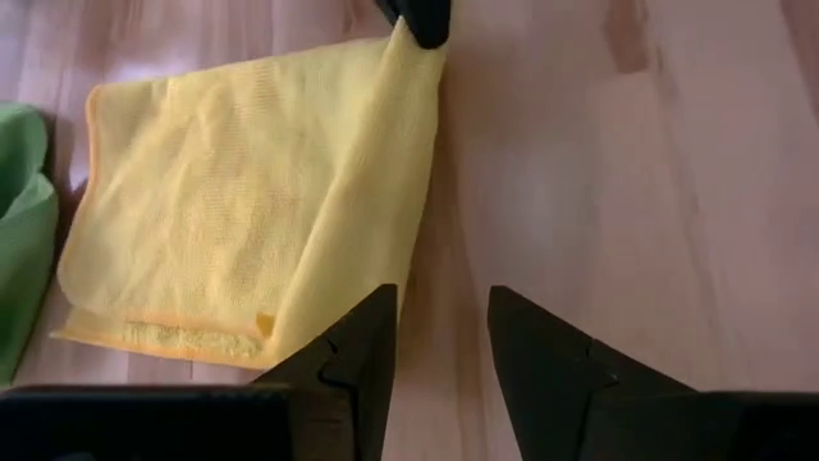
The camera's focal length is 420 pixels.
the yellow towel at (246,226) lateral position vs fingertips: 8.6 cm to the left
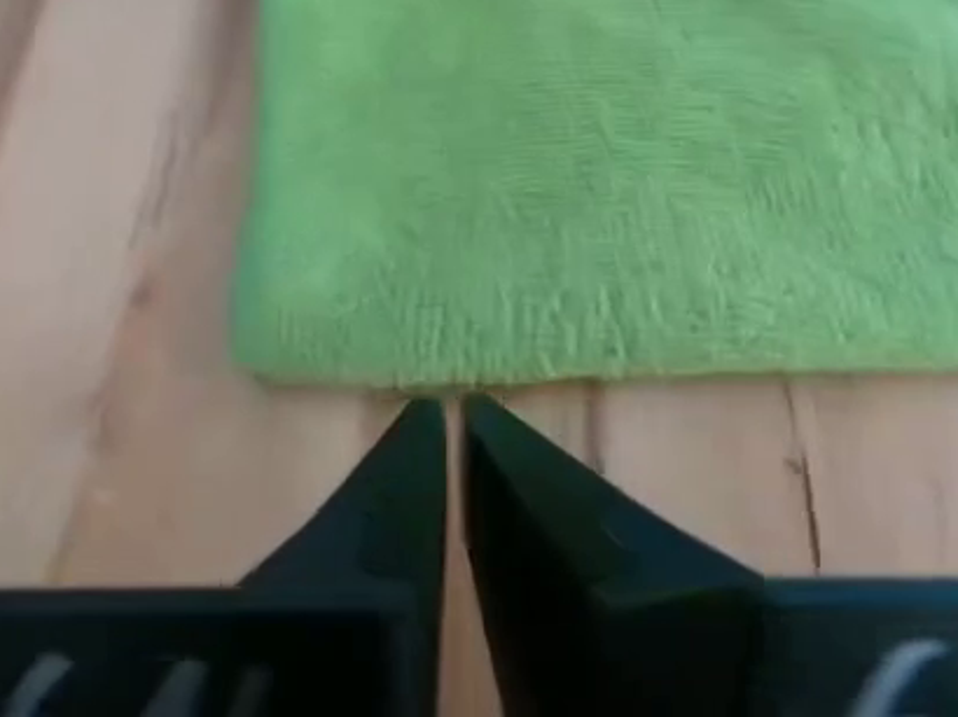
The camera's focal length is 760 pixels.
the lime green towel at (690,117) lateral position vs fingertips: 5.0 cm to the right
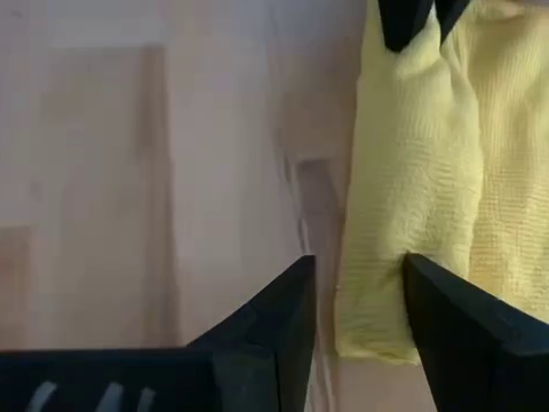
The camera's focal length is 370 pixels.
the yellow towel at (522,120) lateral position vs fingertips: 6.8 cm to the right
